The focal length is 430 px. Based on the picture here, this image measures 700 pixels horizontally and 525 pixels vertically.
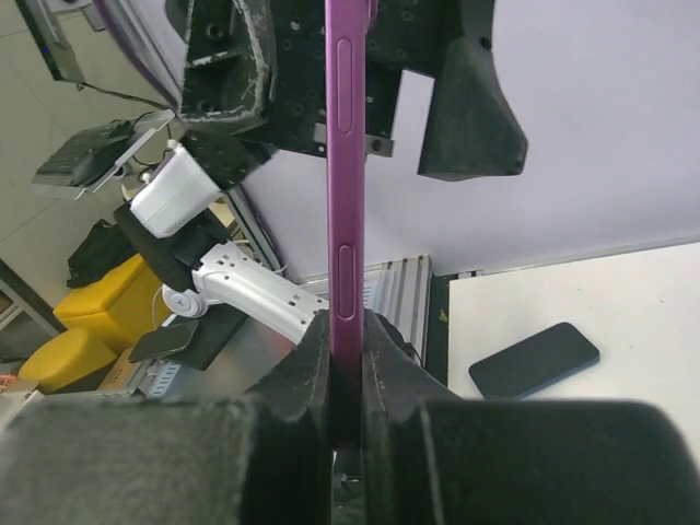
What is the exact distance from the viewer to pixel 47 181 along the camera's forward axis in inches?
28.34

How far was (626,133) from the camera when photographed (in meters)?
0.582

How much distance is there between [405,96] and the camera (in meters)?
0.605

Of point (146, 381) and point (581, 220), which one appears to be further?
point (146, 381)

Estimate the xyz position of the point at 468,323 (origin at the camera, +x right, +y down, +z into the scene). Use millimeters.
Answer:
(172, 81, 627)

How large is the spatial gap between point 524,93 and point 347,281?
58.6cm

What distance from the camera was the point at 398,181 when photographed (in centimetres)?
69.6

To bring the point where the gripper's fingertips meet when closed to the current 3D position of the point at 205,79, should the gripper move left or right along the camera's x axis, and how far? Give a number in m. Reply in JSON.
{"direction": "left", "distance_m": 0.060}

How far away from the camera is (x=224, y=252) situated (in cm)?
51.7

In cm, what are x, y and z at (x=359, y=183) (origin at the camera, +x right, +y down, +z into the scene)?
(0.2, -1.8, 8.9)

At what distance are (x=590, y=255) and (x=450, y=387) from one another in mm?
353

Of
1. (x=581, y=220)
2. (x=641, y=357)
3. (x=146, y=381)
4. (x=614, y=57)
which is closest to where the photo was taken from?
(x=641, y=357)

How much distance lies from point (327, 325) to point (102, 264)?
254.2 cm

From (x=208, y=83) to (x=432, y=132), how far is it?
0.105 m

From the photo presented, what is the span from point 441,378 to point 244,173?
15.10 inches

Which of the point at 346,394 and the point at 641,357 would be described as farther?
the point at 641,357

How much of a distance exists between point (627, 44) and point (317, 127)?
51.4cm

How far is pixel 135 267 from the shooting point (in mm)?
2241

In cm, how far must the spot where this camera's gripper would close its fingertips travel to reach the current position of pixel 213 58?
12.2

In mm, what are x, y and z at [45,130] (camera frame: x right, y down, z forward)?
(-1604, -721, 2214)

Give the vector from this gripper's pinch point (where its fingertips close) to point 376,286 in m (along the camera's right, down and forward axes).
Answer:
(0.047, 0.014, 0.619)

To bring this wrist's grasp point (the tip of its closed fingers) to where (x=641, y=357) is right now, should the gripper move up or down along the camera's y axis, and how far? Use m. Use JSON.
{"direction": "down", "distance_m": 0.085}

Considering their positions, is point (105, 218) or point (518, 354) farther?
point (105, 218)

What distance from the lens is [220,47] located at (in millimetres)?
178

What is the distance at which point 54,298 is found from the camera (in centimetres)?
230.2

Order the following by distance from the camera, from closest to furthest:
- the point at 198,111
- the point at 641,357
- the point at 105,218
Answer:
1. the point at 198,111
2. the point at 641,357
3. the point at 105,218

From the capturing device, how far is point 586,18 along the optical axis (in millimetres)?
507
